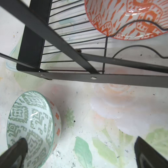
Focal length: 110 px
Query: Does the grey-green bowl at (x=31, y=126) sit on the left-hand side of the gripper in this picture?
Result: Yes
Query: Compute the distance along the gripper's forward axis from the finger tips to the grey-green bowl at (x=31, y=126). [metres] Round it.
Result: 0.11
